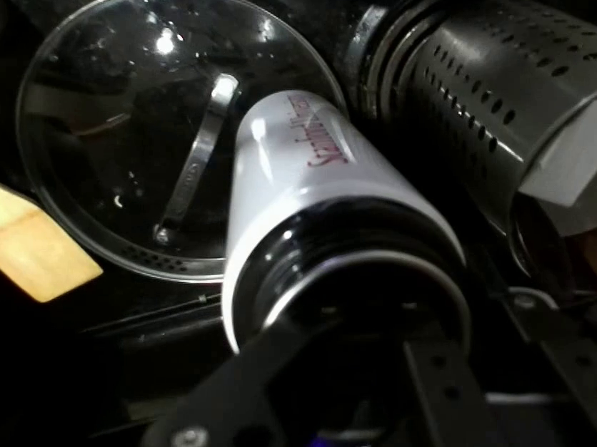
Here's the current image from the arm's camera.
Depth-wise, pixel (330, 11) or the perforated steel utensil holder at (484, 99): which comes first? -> perforated steel utensil holder at (484, 99)
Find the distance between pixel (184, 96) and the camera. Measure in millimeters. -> 377
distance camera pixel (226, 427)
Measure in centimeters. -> 9
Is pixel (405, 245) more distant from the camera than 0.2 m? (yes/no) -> no
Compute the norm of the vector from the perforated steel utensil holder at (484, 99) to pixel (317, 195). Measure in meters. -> 0.15
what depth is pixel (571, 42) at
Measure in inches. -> 9
